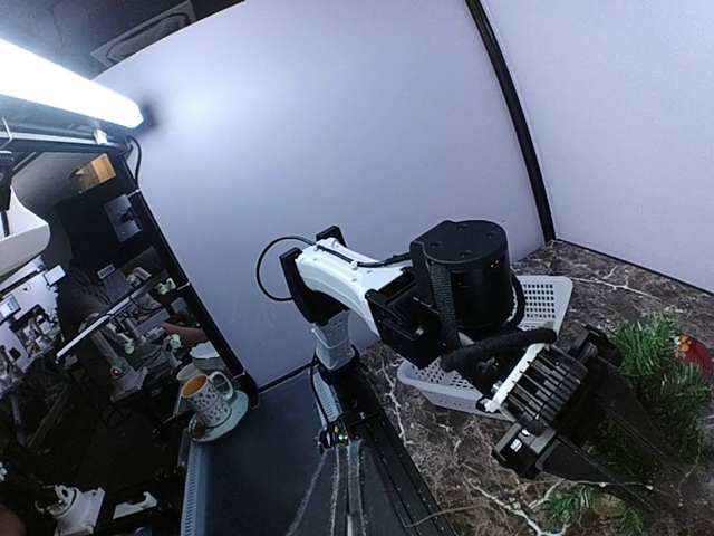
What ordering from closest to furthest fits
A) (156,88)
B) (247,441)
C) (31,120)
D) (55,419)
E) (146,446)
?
(31,120), (156,88), (247,441), (146,446), (55,419)

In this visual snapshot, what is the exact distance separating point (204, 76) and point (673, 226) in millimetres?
1113

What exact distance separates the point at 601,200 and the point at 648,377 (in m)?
0.702

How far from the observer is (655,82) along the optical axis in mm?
517

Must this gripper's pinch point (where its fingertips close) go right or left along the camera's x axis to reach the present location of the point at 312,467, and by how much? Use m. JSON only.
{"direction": "left", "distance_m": 0.067}

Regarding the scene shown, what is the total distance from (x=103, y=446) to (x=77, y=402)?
1262 mm

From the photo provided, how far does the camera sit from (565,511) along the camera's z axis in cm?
39.5

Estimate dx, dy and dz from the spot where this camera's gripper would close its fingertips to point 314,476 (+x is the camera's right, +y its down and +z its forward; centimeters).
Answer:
(-6.3, 34.6, 56.7)

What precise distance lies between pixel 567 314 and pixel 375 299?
621 millimetres

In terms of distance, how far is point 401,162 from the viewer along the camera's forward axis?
0.945 metres

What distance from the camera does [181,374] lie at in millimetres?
1059

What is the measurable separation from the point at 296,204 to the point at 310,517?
87.3cm

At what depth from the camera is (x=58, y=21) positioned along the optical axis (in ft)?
7.053

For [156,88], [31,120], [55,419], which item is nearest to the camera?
[31,120]

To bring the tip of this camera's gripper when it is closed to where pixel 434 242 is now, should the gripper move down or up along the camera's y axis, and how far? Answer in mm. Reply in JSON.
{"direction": "up", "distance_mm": 70}

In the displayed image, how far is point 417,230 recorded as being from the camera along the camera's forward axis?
1010 mm

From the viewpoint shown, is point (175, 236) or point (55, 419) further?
point (55, 419)

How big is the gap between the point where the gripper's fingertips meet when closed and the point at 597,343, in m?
0.190

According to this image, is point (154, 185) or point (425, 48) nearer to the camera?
point (154, 185)

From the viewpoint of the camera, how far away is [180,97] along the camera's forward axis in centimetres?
76.2

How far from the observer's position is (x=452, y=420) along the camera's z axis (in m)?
0.653

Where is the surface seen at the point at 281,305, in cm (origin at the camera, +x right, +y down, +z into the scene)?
(-16.6, 9.3, 96.5)

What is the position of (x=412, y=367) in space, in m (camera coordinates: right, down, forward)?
(0.124, 0.187, 0.702)

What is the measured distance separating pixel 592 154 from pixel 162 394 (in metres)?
1.567

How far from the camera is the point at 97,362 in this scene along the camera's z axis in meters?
1.365

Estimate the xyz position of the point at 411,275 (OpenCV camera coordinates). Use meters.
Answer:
(0.062, 0.006, 0.364)

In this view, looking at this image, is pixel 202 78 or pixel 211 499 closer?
pixel 211 499
